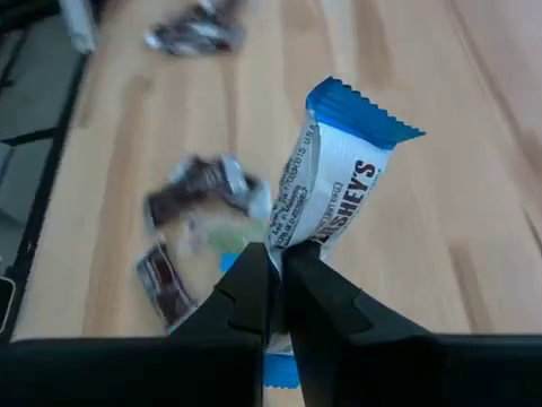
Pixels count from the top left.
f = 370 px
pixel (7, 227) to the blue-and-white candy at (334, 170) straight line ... 34.1 centimetres
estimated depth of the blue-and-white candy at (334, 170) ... 9.6 centimetres
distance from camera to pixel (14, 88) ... 206.8 centimetres
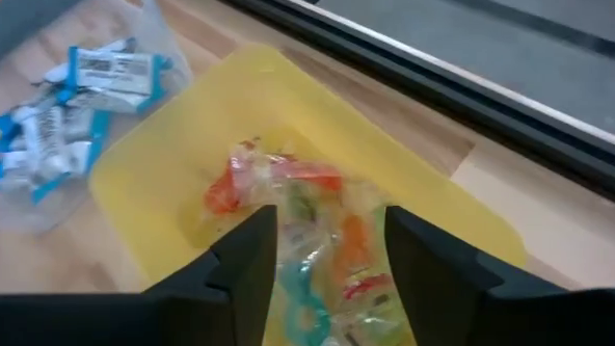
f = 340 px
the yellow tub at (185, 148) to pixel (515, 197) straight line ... 20.3 centimetres
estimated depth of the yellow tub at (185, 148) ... 21.3 centimetres
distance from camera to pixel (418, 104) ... 23.5 centimetres
